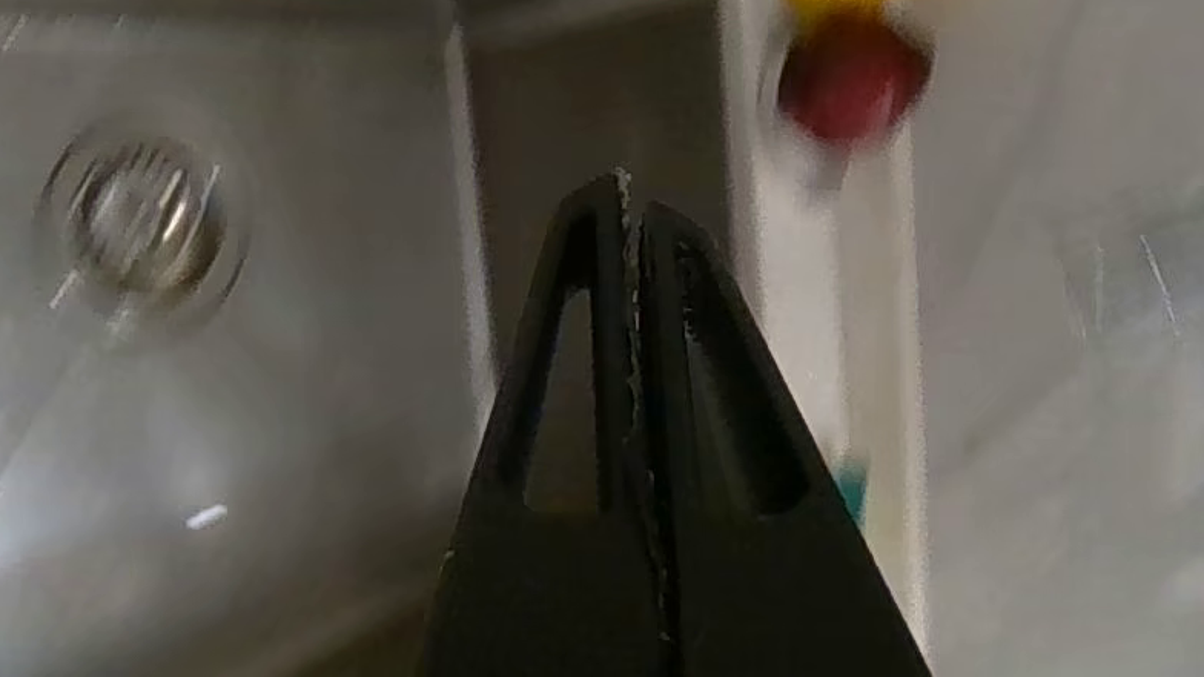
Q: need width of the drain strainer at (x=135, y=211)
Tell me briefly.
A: The width of the drain strainer at (x=135, y=211) is 10.7 centimeters.
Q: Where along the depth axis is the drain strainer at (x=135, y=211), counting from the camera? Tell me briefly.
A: The drain strainer at (x=135, y=211) appears at a camera distance of 53.7 centimeters.
